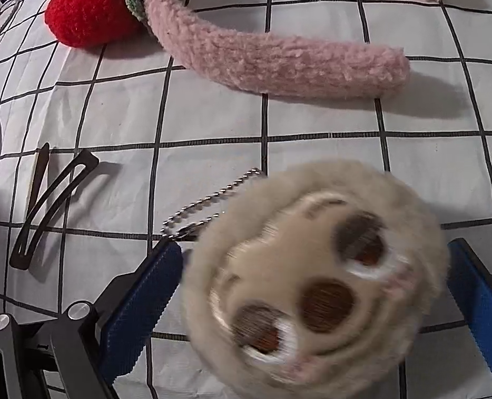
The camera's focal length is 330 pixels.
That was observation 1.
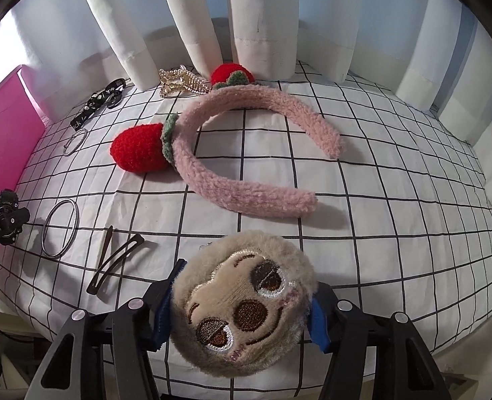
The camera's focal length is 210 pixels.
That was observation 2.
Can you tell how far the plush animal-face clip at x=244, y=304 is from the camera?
2.9 in
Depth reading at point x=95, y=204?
6.6 in
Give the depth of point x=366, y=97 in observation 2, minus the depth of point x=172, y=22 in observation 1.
5.1 in
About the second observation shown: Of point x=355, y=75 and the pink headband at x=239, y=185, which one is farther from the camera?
Point x=355, y=75
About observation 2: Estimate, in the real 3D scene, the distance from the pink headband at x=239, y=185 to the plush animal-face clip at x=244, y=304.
3.4 in
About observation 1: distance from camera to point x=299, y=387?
2.8 in
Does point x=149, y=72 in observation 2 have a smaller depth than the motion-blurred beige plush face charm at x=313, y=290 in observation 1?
No
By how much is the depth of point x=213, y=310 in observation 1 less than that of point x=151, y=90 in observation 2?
7.5 in
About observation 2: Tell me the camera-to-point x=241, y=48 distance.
8.7 in
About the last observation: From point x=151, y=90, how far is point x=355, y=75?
13.8 in
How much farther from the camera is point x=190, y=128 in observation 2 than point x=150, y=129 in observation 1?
1.6 in
